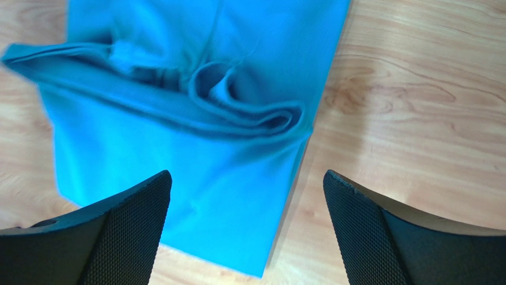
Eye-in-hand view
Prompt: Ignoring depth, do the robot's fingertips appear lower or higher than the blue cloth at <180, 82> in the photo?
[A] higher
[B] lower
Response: [B]

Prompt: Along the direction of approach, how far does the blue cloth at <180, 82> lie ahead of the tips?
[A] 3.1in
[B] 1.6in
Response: [A]

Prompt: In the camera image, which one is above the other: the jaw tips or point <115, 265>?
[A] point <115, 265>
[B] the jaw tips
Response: [B]

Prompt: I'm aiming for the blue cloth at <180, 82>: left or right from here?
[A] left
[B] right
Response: [A]

